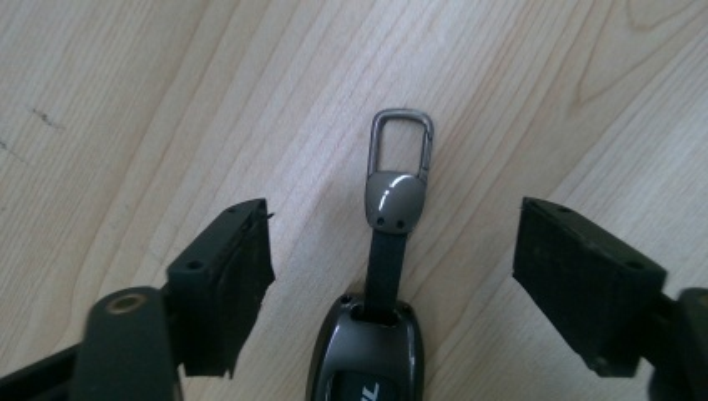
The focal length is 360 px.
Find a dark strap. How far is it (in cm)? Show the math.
Location: (386, 253)
Endpoints: (376, 322), (389, 234)
Apparent size = sqrt((389 - 376)**2 + (322 - 234)**2) = 89 px
Actual size ~ 3.2 cm
Distance = focal length * actual size / apparent size = 360 * 3.2 / 89 = 12.9 cm
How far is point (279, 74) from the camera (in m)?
0.132
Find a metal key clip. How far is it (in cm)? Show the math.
Location: (394, 196)
Endpoints: (392, 233), (404, 108)
Apparent size = sqrt((404 - 392)**2 + (233 - 108)**2) = 126 px
Actual size ~ 4.3 cm
Distance = focal length * actual size / apparent size = 360 * 4.3 / 126 = 12.3 cm
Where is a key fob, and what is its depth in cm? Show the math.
Location: (368, 355)
Endpoints: (316, 347), (421, 347)
Apparent size = 421 - 316 = 105 px
Actual size ~ 3.8 cm
Distance = focal length * actual size / apparent size = 360 * 3.8 / 105 = 13.0 cm
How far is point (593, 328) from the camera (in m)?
0.071
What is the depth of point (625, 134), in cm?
12.0
